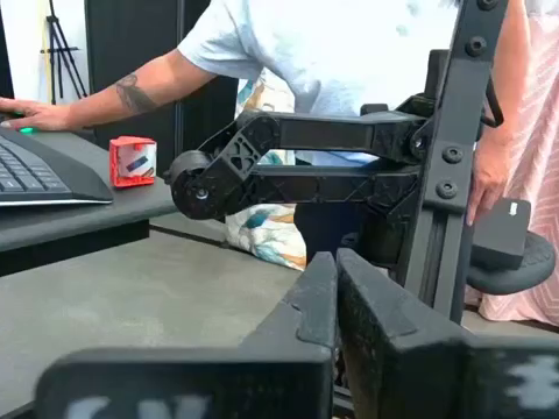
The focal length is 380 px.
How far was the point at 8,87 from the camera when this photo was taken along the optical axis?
1626 millimetres

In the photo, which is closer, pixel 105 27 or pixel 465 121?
pixel 465 121

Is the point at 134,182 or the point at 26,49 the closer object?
the point at 134,182

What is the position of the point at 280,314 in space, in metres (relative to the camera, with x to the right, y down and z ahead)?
(0.000, 0.019, 0.069)

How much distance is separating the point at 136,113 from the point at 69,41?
1958mm

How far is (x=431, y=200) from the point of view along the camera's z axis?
173 mm

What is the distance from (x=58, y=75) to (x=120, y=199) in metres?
2.277

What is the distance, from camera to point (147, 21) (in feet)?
6.030

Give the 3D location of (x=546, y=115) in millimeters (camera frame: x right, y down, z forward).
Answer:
(446, -157, 609)

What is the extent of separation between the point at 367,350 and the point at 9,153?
1.763 feet

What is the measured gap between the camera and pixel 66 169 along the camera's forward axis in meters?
0.455

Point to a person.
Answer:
[387,48]

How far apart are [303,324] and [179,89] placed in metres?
0.754

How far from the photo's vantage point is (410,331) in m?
0.062

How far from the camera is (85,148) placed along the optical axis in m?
0.626

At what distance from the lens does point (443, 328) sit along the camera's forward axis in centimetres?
6.2

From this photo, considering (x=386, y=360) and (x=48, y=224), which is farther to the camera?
(x=48, y=224)

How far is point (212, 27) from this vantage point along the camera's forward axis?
67.6 centimetres
